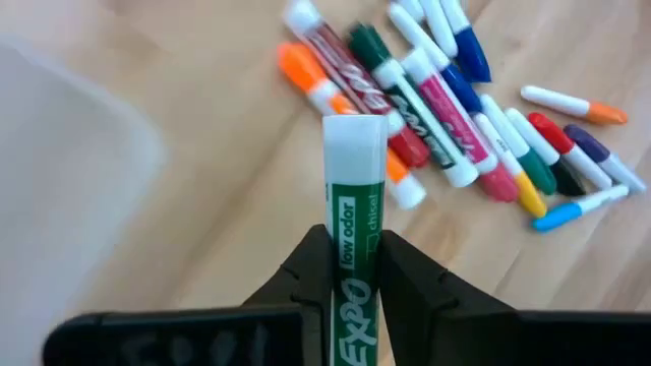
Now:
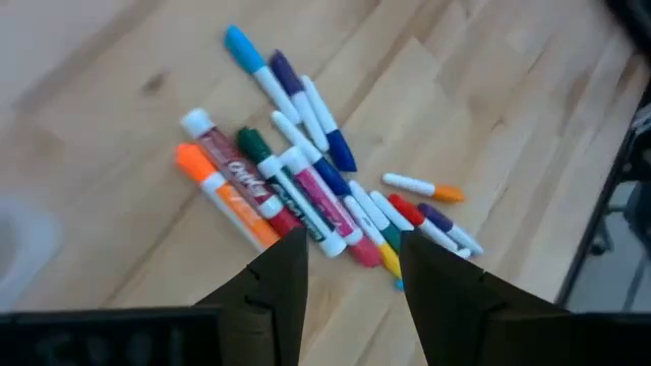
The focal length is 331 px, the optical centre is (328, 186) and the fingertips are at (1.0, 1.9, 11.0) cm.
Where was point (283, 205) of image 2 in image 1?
[404, 122]
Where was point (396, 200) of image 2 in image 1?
[537, 121]
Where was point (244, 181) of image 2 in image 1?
[360, 89]
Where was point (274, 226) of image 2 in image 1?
[394, 147]
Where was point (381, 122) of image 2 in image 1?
[521, 21]
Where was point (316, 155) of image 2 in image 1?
[443, 60]
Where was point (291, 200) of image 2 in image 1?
[414, 115]
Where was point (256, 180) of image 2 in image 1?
[374, 88]
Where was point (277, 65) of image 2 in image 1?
out of view
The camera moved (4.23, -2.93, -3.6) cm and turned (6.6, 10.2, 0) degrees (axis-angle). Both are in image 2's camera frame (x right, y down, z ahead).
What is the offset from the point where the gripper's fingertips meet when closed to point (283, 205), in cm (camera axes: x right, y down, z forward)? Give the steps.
In image 1: (404, 122)
Lens distortion: small
Without the rotation = (404, 122) rotated by (-6.6, -10.2, 0) degrees = (343, 162)
Parallax in x = 343 − 283 = 60 px
Pixels from centre = 343 − 328 = 15 px
Depth = (focal length × move right − pixels from centre × move ahead) / parallax = (331 × 4.23 − 15 × (-3.6)) / 60 = (1400.13 − (-54)) / 60 = 1454.13 / 60 = 24.2 cm
Right of the camera = (x − centre x) × depth / focal length = (283 − 328) × 24.2 / 331 = -3.3 cm
Down from the camera = (y − centre y) × depth / focal length = (205 − 186) × 24.2 / 331 = 1.4 cm
From the fingertips = (right, down, depth) − fingertips = (-3.3, 1.4, 24.2) − (1.0, 1.9, 11.0) = (-4.3, -0.5, 13.2) cm
Between the fingers? no
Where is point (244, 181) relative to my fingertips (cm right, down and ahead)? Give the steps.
In image 1: (360, 89)
Lens distortion: small
Without the rotation = (360, 89) rotated by (-6.6, -10.2, 0) degrees = (301, 129)
Parallax in x = 301 − 244 = 57 px
Pixels from centre = 301 − 328 = -27 px
Depth = (focal length × move right − pixels from centre × move ahead) / parallax = (331 × 4.23 − (-27) × (-3.6)) / 57 = (1400.13 − 97.2) / 57 = 1302.93 / 57 = 22.9 cm
Right of the camera = (x − centre x) × depth / focal length = (244 − 328) × 22.9 / 331 = -5.8 cm
Down from the camera = (y − centre y) × depth / focal length = (181 − 186) × 22.9 / 331 = -0.3 cm
From the fingertips = (right, down, depth) − fingertips = (-5.8, -0.3, 22.9) − (1.0, 1.9, 11.0) = (-6.8, -2.2, 11.9) cm
Between the fingers? no
